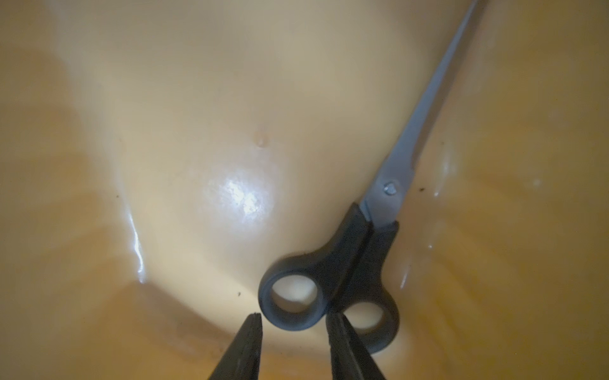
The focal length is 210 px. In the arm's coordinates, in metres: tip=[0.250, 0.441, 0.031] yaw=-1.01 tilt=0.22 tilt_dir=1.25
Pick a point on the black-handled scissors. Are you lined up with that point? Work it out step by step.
Black-handled scissors: at (385, 197)
Spot straight below the gripper: (304, 290)
Gap right in the picture: about 0.034 m
Gap up in the picture: about 0.049 m
Picture right, in the arm's axes = (cos(yaw), sin(yaw)) = (cos(-1.01), sin(-1.01)) = (0.532, -0.847)
Picture up, in the arm's axes = (-sin(yaw), cos(yaw)) = (0.847, 0.532)
Move = gap right * picture right + gap up * picture up = 0.034 * (0.532, -0.847) + 0.049 * (0.847, 0.532) = (0.060, -0.003) m
Target = tip + move = (0.250, 0.441) + (0.060, -0.003) = (0.310, 0.438) m
Length of the move = sqrt(0.060^2 + (-0.003)^2) = 0.060 m
Lined up (within 0.02 m)? 0.060 >= 0.02, so no
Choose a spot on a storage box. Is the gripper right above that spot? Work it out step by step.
Storage box: at (164, 131)
Spot straight below the gripper: (304, 290)
Gap right in the picture: about -0.058 m
Gap up in the picture: about 0.073 m
Picture right, in the arm's axes = (cos(yaw), sin(yaw)) = (cos(-1.01), sin(-1.01)) = (0.532, -0.847)
Picture up, in the arm's axes = (-sin(yaw), cos(yaw)) = (0.847, 0.532)
Move = gap right * picture right + gap up * picture up = -0.058 * (0.532, -0.847) + 0.073 * (0.847, 0.532) = (0.031, 0.088) m
Target = tip + move = (0.250, 0.441) + (0.031, 0.088) = (0.281, 0.529) m
Length of the move = sqrt(0.031^2 + 0.088^2) = 0.093 m
Lined up (within 0.02 m)? 0.093 >= 0.02, so no
